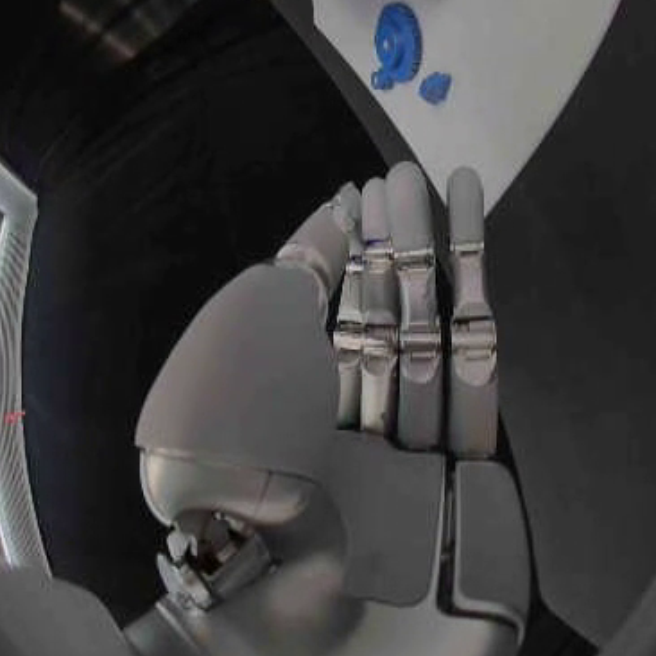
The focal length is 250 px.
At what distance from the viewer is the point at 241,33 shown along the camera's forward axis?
2.610 ft

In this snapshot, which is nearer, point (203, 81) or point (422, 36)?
point (422, 36)

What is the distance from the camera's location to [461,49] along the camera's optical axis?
0.102 m

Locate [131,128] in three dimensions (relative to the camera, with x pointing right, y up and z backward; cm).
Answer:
(-97.3, 75.8, -78.5)

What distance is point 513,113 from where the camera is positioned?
96 mm

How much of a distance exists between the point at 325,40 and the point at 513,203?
0.350m

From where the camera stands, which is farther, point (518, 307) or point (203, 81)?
point (203, 81)

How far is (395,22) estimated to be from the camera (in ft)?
0.412

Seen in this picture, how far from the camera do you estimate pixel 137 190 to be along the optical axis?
2.455 ft

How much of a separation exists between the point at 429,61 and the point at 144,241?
0.963 metres

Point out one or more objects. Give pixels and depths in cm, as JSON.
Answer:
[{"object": "blue gear", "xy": [398, 36], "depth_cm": 13.1}]

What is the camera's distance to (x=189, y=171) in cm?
76.3

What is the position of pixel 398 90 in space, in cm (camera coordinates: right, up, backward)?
(7.1, 17.8, -18.1)

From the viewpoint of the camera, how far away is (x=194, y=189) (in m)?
0.741

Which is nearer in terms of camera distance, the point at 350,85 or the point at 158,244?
the point at 350,85

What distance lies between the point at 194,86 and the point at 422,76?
4.114 feet

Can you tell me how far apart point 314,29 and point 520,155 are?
0.390 metres

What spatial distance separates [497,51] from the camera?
82 mm
